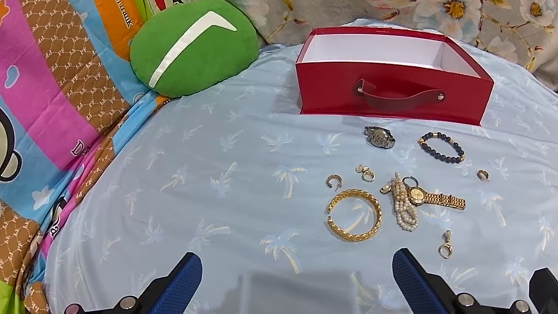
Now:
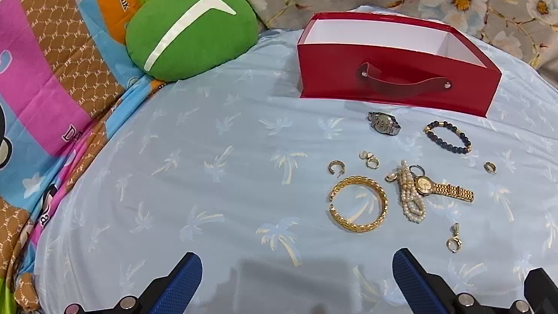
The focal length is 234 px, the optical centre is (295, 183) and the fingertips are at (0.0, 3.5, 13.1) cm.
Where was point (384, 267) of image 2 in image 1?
[379, 273]
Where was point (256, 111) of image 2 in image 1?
[258, 128]
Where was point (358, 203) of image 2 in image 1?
[355, 214]
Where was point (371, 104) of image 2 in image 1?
[367, 119]
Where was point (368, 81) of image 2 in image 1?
[364, 96]
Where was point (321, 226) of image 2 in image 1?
[320, 237]
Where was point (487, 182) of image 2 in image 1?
[479, 190]
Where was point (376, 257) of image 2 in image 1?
[370, 264]
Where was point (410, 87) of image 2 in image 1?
[404, 101]
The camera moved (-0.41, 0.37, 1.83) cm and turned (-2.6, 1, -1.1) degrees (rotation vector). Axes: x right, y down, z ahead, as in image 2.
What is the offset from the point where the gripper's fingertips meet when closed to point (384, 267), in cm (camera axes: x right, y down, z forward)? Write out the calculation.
In image 1: (379, 273)
Lens distortion: large, but it has little effect on this depth
Corrected for the turn = (379, 273) rotated by (2.6, -1, 1.1) degrees = (371, 262)
Parallax in x = 371 - 384 = -13 px
Pixels from centre = 371 - 295 = 76 px
Depth = (focal length * move right - pixels from centre * move ahead) / parallax = (234 * (-0.41) - 76 * 1.83) / (-13) = (-95.94 - 139.08) / (-13) = -235.02 / (-13) = 18.1 cm
Right of the camera ~ 7.7 cm
Down from the camera ~ 7.1 cm
Offset = (right, down, depth) - fingertips = (7.7, 7.1, 18.1) - (0.0, 3.5, 13.1) = (7.7, 3.6, 5.0) cm
Between the fingers? no
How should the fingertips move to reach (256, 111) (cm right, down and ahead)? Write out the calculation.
In image 1: (258, 128)
Lens distortion: small
Corrected for the turn = (258, 128) rotated by (2.6, -1, 1.1) degrees = (255, 116)
Parallax in y = 116 - 111 = 5 px, too small to triangulate
Depth ~ 34.9 cm
Right of the camera ~ -6.0 cm
Down from the camera ~ -11.2 cm
Offset = (right, down, depth) - fingertips = (-6.0, -11.2, 34.9) - (0.0, 3.5, 13.1) = (-6.0, -14.7, 21.8) cm
Between the fingers? no
